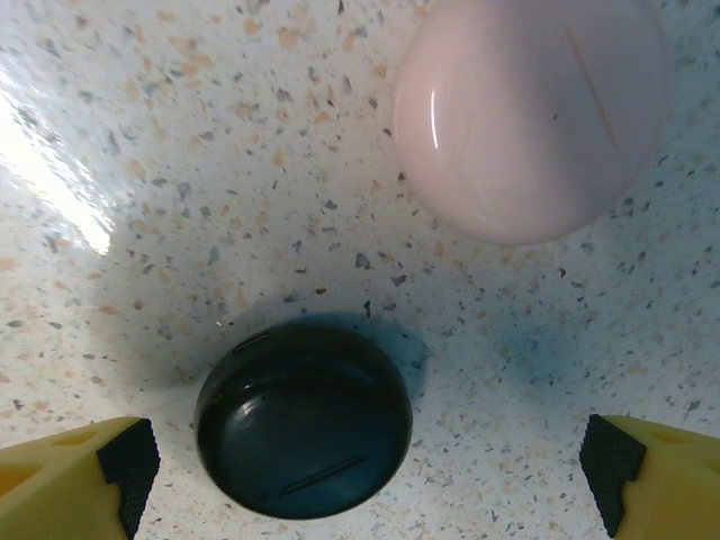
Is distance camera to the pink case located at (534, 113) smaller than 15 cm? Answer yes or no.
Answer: yes
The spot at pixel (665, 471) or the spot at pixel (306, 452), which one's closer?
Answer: spot at pixel (665, 471)
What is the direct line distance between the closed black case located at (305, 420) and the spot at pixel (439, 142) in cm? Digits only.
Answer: 6
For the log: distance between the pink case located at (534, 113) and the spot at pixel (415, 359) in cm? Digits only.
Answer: 6
